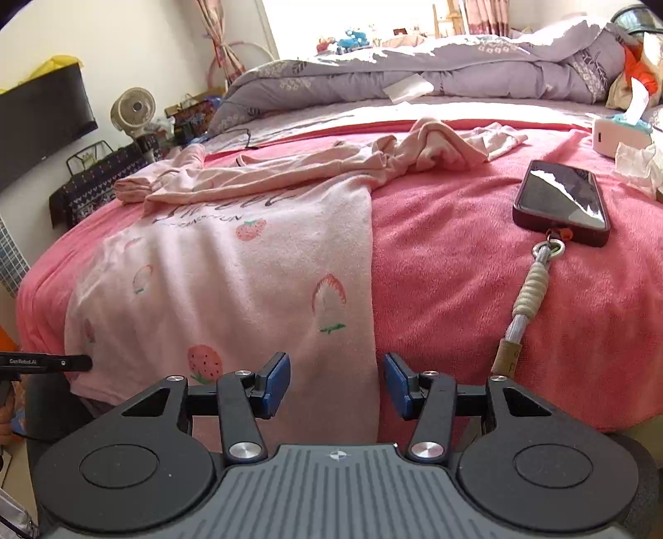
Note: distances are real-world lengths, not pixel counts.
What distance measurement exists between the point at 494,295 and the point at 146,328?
0.260 metres

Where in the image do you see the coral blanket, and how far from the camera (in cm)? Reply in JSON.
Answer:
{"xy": [448, 265], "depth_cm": 18.2}

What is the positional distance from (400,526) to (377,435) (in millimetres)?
134

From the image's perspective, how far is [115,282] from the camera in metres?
0.257

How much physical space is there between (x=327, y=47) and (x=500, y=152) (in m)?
3.120

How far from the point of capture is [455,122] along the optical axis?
0.488 m

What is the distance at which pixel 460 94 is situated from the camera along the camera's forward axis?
816 mm

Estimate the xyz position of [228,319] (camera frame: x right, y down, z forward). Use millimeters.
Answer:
(-73, 22, 198)

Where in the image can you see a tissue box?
(618, 133)

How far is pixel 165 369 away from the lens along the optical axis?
0.210 metres

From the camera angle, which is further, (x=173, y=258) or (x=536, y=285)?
(x=173, y=258)

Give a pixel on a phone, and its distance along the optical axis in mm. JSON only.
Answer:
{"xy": [564, 199], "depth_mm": 192}

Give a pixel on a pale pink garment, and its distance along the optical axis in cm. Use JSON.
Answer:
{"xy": [232, 265], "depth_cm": 22.0}

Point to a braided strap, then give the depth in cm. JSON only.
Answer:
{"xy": [526, 299], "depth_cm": 14.6}

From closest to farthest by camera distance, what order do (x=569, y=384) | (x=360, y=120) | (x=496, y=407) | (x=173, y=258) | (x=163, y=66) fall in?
(x=496, y=407) < (x=569, y=384) < (x=173, y=258) < (x=360, y=120) < (x=163, y=66)

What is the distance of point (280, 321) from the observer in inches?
7.40

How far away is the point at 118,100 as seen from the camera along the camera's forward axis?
1145mm

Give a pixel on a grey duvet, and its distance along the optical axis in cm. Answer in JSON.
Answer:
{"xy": [414, 66], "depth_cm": 84.6}

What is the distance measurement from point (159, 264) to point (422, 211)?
229 mm

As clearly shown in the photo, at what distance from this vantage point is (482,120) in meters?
0.476

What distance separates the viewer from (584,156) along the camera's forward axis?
0.294 m

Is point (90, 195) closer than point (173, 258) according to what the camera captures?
No

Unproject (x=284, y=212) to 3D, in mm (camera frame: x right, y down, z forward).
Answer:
(-47, -63, 261)
